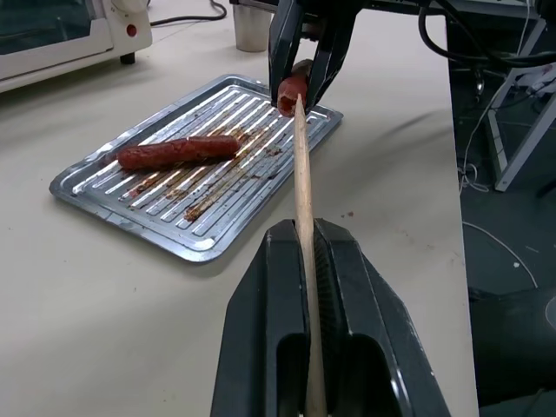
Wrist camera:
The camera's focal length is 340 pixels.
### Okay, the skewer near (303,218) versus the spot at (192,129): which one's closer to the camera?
skewer near (303,218)

